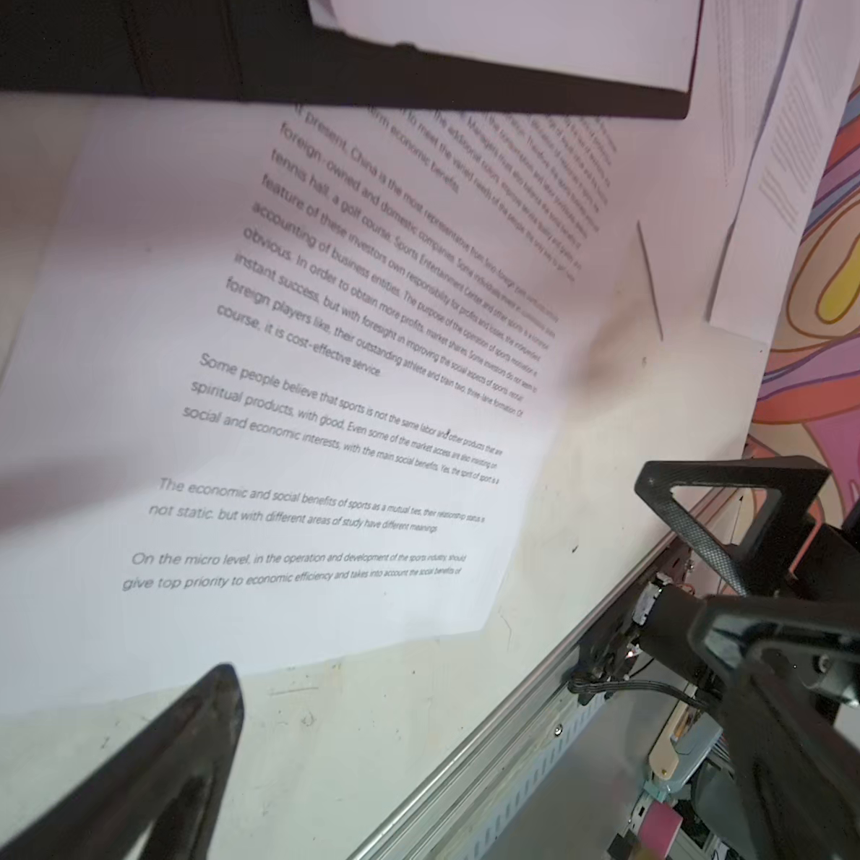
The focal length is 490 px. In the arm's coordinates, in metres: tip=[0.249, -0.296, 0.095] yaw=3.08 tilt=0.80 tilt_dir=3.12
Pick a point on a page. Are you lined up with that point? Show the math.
Page: at (317, 304)
Spot straight below the gripper: (268, 506)
Gap right in the image ≈ 0.025 m
Gap up in the image ≈ 0.055 m
Image right, in the arm's axes = (cos(yaw), sin(yaw)) = (cos(3.08), sin(3.08)) = (-0.998, 0.062)
Image up, in the arm's axes = (-sin(yaw), cos(yaw)) = (-0.062, -0.998)
Move = gap right × image right + gap up × image up = 0.025 × (-0.998, 0.062) + 0.055 × (-0.062, -0.998) = (-0.028, -0.053) m
New position = tip + move = (0.249, -0.296) + (-0.028, -0.053) = (0.221, -0.349) m
Length of the move = √((-0.028)² + (-0.053)²) = 0.060 m
Lined up (within 0.02 m)? 0.060 ≥ 0.02, so no
